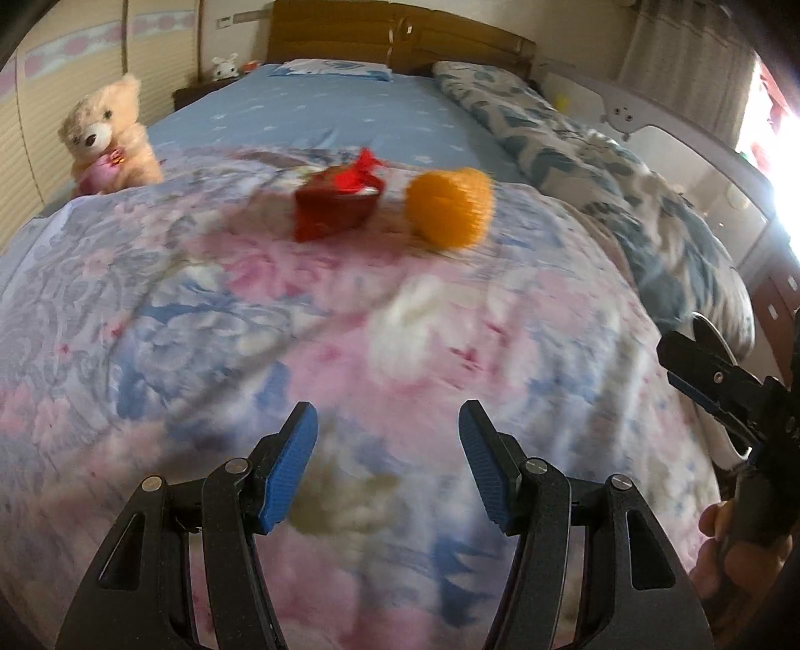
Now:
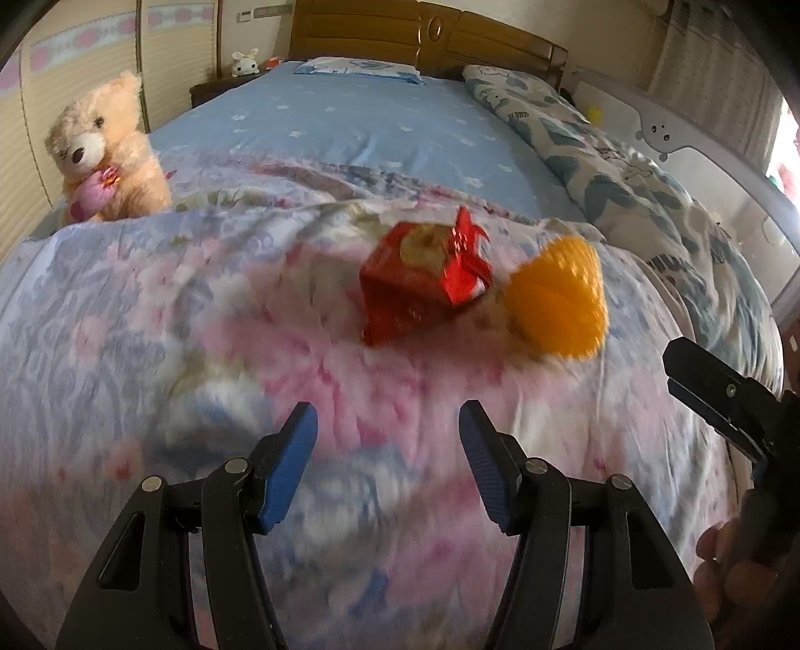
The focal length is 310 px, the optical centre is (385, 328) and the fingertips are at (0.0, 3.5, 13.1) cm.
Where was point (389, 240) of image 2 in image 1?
[317, 177]
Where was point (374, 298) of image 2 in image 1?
[304, 211]
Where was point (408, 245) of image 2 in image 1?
[328, 177]
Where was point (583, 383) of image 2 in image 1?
[479, 270]
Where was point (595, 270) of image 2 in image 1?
[480, 183]
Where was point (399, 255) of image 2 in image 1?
[321, 182]
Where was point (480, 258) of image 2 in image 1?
[374, 176]
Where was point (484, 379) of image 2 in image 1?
[382, 260]
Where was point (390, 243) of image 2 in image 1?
[317, 178]
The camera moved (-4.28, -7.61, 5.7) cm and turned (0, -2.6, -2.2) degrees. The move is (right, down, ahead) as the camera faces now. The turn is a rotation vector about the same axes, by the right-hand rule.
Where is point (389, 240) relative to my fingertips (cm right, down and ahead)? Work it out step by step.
In image 1: (317, 177)
Lens distortion: too large to triangulate
Depth ≈ 17.2 cm
Right of the camera = (x - centre x) * depth / focal length = (389 - 385) * 17.2 / 310 = 0.2 cm
Down from the camera = (y - centre y) * depth / focal length = (240 - 328) * 17.2 / 310 = -4.9 cm
Offset = (right, down, depth) - fingertips = (0.2, -4.9, 17.2) - (0.0, 3.5, 13.1) = (0.2, -8.4, 4.1) cm
Is that point where the fingertips would close? no
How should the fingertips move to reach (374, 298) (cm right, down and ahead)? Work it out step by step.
In image 1: (304, 211)
Lens distortion: too large to triangulate
Depth ≈ 15.7 cm
Right of the camera = (x - centre x) * depth / focal length = (374 - 385) * 15.7 / 310 = -0.6 cm
Down from the camera = (y - centre y) * depth / focal length = (298 - 328) * 15.7 / 310 = -1.5 cm
Offset = (right, down, depth) - fingertips = (-0.6, -1.5, 15.7) - (0.0, 3.5, 13.1) = (-0.6, -5.0, 2.6) cm
Is that point where the fingertips would close? no
